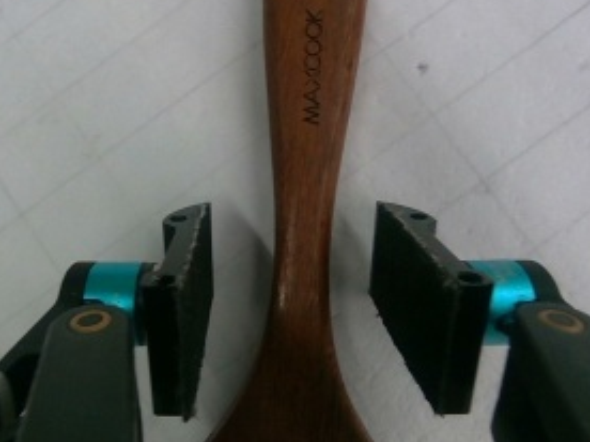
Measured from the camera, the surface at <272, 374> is 3.3 in away.
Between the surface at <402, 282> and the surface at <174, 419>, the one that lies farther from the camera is the surface at <174, 419>.
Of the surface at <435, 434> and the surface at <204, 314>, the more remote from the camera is the surface at <435, 434>.
